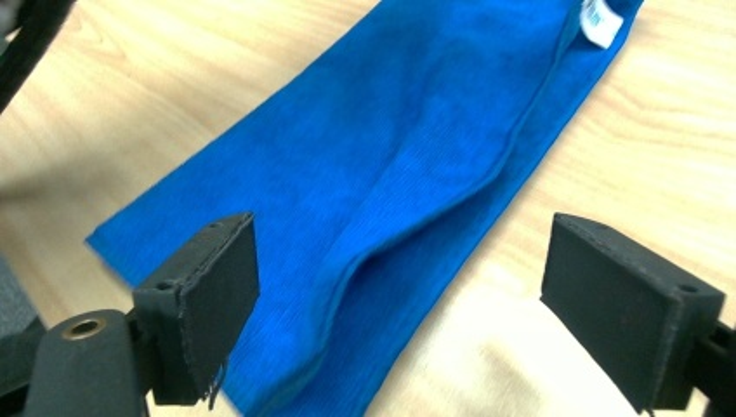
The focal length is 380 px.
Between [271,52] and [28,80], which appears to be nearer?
[271,52]

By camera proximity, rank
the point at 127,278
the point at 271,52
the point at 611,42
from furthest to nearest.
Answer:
the point at 271,52
the point at 611,42
the point at 127,278

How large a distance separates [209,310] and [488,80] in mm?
188

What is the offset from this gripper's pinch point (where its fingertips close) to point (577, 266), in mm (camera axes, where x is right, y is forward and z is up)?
(38, -29, -6)

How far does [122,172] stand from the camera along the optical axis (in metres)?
0.211

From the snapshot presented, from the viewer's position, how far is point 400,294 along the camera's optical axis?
14.7 centimetres

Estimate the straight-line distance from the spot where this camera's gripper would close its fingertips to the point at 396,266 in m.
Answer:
0.044

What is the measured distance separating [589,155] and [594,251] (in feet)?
0.377

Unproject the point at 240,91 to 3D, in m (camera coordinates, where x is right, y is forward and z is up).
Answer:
(-0.080, 0.238, 0.074)

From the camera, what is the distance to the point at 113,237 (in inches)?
6.93

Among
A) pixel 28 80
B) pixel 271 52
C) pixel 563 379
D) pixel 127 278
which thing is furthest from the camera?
pixel 28 80

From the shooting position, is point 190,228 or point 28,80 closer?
point 190,228

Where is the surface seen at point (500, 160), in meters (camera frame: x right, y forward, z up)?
(0.061, 0.171, 0.021)

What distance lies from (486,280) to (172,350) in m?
0.115

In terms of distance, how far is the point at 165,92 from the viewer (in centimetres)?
24.8

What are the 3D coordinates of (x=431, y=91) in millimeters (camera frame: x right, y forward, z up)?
(36, 209, 65)

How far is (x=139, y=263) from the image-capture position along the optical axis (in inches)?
6.54

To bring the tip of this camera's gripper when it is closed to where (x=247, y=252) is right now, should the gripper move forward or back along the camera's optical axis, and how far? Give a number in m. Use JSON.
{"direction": "back", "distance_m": 0.021}

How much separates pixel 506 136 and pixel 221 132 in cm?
15.6

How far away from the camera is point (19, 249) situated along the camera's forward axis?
190mm

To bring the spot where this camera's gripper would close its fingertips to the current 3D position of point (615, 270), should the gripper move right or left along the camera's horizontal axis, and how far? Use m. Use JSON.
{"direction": "right", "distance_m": 0.039}

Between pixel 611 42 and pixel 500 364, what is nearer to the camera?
pixel 500 364

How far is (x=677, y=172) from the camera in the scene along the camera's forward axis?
0.161m

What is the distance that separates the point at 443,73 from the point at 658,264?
0.562 feet

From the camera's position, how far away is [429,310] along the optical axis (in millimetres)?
143

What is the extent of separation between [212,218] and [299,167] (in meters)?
0.048

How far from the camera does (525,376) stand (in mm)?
127
